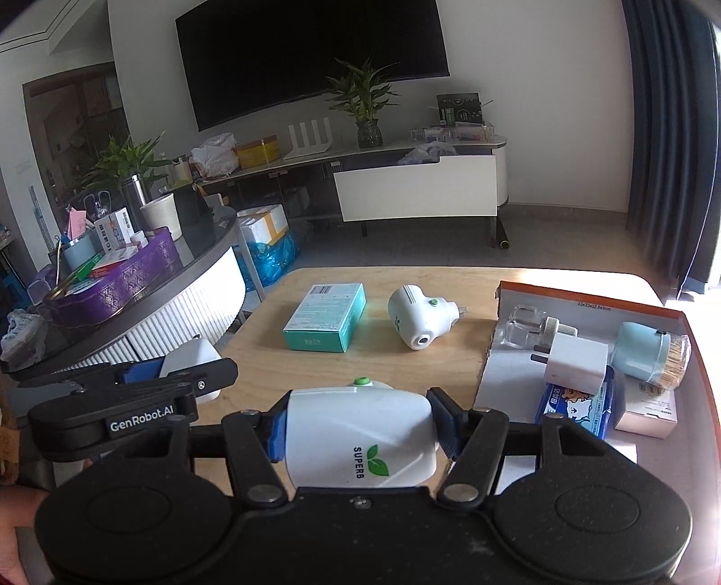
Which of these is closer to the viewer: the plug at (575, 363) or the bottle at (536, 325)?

the plug

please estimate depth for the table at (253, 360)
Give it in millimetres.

approx. 381 millimetres

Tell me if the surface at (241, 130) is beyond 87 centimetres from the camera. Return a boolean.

true

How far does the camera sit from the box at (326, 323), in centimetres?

approx. 36.2 centimetres

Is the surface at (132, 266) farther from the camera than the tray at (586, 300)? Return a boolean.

true

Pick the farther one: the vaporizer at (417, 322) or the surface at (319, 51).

the surface at (319, 51)

